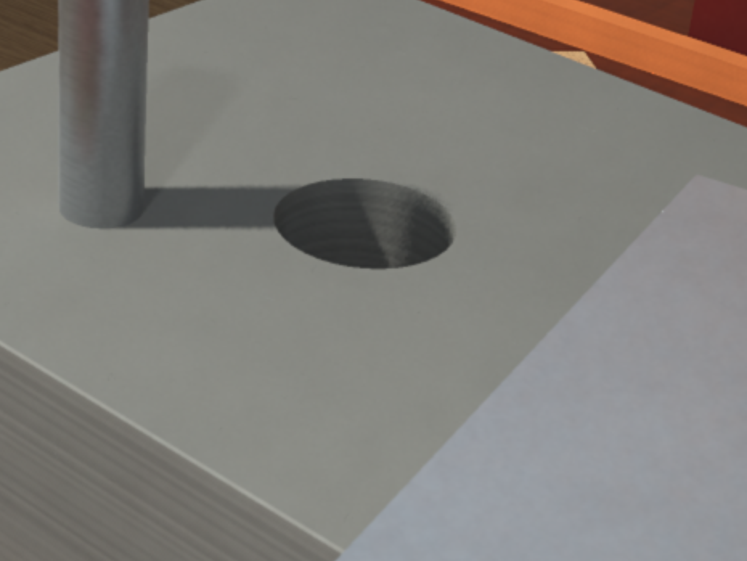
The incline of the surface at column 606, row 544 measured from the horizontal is 0°.
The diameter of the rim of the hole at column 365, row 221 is 1.4 in.
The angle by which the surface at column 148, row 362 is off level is 0°.
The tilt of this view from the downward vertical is 59°.
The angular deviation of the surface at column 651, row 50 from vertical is 0°.
